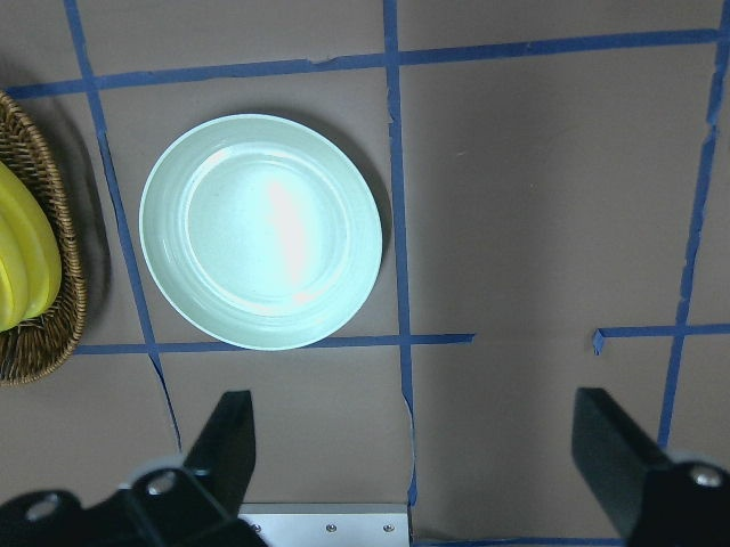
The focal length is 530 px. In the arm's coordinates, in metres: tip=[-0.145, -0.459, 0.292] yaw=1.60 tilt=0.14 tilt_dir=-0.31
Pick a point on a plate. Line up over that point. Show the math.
Plate: at (259, 221)
Spot straight below the gripper: (412, 199)
Gap right in the image ≈ -0.126 m
Gap up in the image ≈ -0.017 m
Image right, in the arm's axes = (cos(yaw), sin(yaw)) = (cos(1.60), sin(1.60)) = (-0.029, 1.000)
Image up, in the arm's axes = (-sin(yaw), cos(yaw)) = (-1.000, -0.029)
Move = gap right · image right + gap up · image up = -0.126 · (-0.029, 1.000) + (-0.017) · (-1.000, -0.029) = (0.021, -0.126) m
Goal = tip + move = (-0.145, -0.459) + (0.021, -0.126) = (-0.124, -0.585) m
Length of the move = √(0.021² + (-0.126)²) = 0.128 m
Lined up before the move (within 0.02 m)? 0.128 ≥ 0.02, so no
